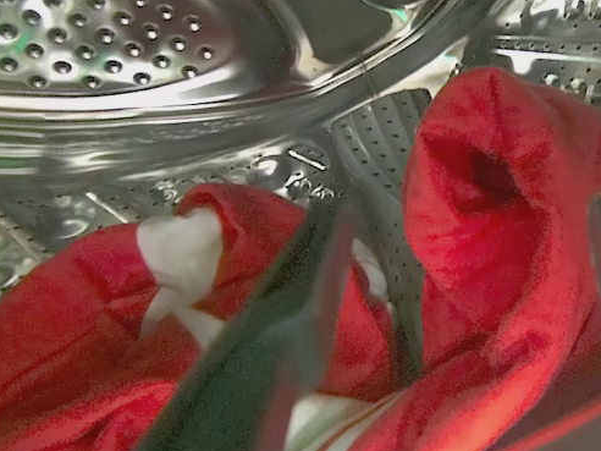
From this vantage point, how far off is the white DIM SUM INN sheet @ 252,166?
No white DIM SUM INN sheet in view, so I can't say.
farther from camera: the spot at pixel 224,403 than the red clothes @ 45,366? (yes/no)
No.
how far apart the spot at pixel 27,304 and the spot at pixel 266,215
Somewhere around 9.8 cm.
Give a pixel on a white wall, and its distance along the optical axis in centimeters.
I can't spot any white wall.
